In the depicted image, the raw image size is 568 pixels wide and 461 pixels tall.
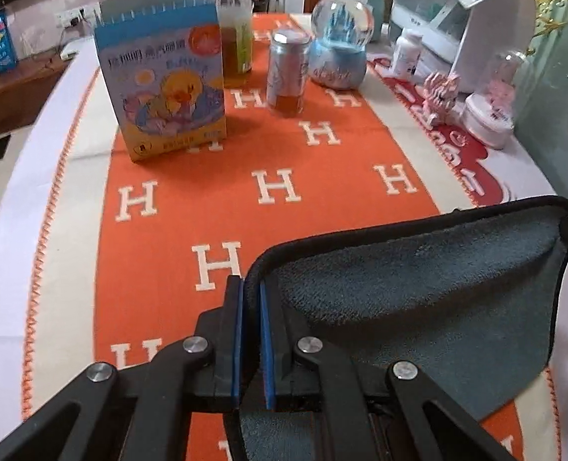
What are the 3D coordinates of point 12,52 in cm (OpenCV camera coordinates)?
(-182.1, -120.5, 119.7)

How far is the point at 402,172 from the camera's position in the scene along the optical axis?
370 millimetres

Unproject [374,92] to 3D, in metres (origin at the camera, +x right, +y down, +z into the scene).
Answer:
(0.161, -0.231, 0.475)

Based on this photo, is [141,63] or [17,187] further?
[17,187]

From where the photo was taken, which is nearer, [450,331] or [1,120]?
[450,331]

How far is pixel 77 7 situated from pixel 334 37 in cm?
194.4

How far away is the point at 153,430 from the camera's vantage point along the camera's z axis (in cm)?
4.7

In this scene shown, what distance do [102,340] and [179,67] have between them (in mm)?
270

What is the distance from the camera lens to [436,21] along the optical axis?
44.6 centimetres

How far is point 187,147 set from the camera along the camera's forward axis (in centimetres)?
35.2

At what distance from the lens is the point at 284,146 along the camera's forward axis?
370 millimetres

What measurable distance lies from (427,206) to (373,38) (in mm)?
493

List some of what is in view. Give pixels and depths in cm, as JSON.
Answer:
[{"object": "snow globe", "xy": [338, 43], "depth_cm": 40.9}, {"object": "towel", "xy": [421, 297], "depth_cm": 15.8}, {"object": "blue duck carton", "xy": [165, 85], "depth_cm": 27.1}, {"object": "can", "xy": [286, 73], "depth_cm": 35.1}, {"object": "orange tablecloth", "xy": [275, 150], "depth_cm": 36.5}, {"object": "bottle", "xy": [233, 29], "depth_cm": 35.9}]

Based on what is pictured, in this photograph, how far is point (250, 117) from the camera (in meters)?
0.398

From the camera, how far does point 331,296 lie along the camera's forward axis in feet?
0.487

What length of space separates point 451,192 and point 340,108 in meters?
0.203

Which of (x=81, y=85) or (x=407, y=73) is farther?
(x=407, y=73)

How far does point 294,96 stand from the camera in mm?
380
